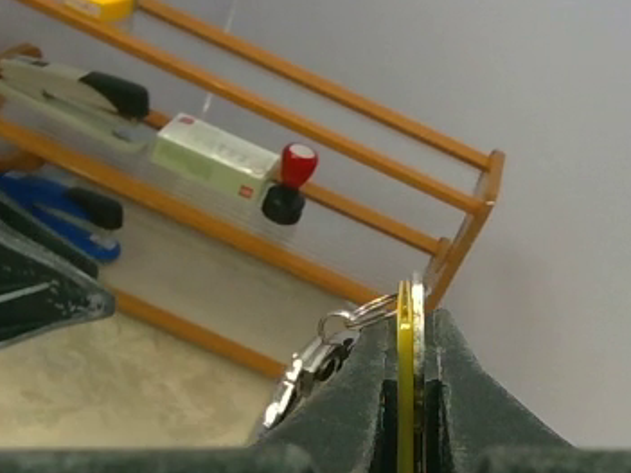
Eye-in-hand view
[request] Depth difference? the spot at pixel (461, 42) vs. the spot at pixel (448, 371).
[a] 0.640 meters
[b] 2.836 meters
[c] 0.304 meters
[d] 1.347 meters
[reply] a
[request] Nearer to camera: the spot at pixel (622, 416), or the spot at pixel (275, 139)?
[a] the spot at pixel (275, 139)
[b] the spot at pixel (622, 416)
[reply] b
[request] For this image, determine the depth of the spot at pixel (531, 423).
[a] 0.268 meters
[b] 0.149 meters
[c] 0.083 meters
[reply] c
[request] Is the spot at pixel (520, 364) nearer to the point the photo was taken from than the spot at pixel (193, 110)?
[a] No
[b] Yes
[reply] b
